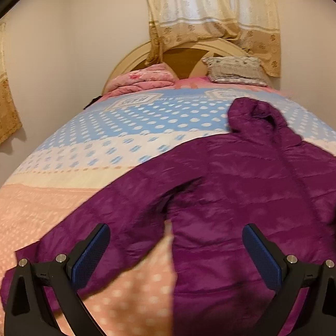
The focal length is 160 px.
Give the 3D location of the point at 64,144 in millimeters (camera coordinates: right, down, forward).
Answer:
(-427, -103, 551)

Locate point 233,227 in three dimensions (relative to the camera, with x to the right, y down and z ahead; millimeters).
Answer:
(84, 75, 181)

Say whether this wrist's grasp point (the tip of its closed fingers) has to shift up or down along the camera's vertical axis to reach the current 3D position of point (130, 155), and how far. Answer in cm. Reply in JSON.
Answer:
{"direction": "up", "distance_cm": 7.5}

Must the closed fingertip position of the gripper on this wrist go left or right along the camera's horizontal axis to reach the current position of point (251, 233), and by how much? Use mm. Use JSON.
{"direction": "right", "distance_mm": 50}

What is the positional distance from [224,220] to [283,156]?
237 mm

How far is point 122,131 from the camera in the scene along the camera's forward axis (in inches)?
20.59

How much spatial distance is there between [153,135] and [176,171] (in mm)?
226

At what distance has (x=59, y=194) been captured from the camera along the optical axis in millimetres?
311

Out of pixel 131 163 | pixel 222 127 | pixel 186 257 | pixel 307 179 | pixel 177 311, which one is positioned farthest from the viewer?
pixel 222 127

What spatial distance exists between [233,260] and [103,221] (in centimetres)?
19.3

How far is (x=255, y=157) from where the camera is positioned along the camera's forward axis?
0.970 feet

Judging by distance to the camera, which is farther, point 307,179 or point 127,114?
point 127,114

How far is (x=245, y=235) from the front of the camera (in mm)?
99

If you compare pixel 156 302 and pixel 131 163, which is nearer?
pixel 156 302

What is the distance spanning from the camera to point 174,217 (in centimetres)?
20.9

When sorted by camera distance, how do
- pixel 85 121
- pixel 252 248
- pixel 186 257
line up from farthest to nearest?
pixel 85 121 → pixel 186 257 → pixel 252 248

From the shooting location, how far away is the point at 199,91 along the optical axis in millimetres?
932

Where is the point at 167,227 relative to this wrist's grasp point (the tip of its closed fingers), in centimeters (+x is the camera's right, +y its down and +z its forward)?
(-0.8, 4.1, 8.5)

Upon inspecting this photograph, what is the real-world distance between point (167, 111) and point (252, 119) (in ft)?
1.12

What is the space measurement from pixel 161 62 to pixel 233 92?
95.3 centimetres

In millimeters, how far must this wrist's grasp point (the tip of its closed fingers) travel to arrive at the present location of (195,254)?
72

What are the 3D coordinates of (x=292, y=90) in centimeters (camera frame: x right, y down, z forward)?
(145.1, -96.1, 130.1)

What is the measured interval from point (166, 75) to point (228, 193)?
1.26m

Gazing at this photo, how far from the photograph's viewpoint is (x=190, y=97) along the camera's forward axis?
80.5cm

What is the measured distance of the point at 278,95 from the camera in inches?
34.98

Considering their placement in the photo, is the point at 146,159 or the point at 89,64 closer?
the point at 146,159

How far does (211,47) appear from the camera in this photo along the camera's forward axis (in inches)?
48.86
